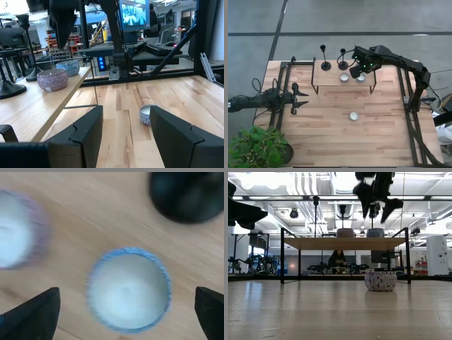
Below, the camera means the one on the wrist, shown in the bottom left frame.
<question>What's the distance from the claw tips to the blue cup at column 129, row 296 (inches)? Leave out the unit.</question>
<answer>1.3</answer>
